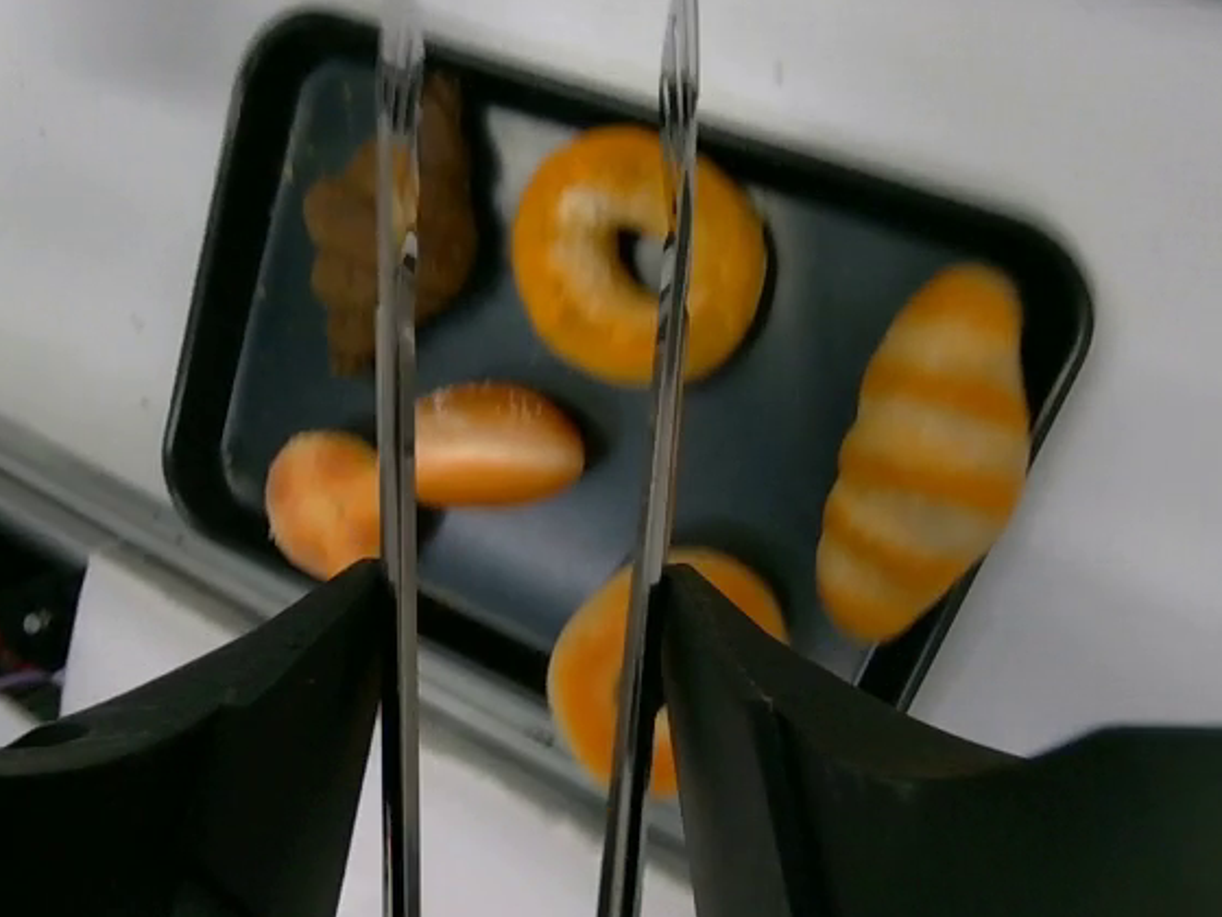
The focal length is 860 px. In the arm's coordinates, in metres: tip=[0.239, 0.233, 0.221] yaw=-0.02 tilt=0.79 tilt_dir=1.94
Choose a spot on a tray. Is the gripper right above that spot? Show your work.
Tray: at (777, 389)
Spot straight below the gripper: (730, 442)
Error right in the image ~ 0.018 m
Error up in the image ~ 0.021 m
Image right, in the arm's axes = (cos(yaw), sin(yaw)) = (cos(-0.02), sin(-0.02)) = (1.000, -0.020)
Image up, in the arm's axes = (-sin(yaw), cos(yaw)) = (0.020, 1.000)
Move = error right * image right + error up * image up = 0.018 * (1.000, -0.020) + 0.021 * (0.020, 1.000) = (0.018, 0.021) m
Target = tip + move = (0.239, 0.233) + (0.018, 0.021) = (0.257, 0.254) m
Length of the move = sqrt(0.018**2 + 0.021**2) = 0.028 m
Lined up (within 0.02 m)? 0.028 >= 0.02, so no
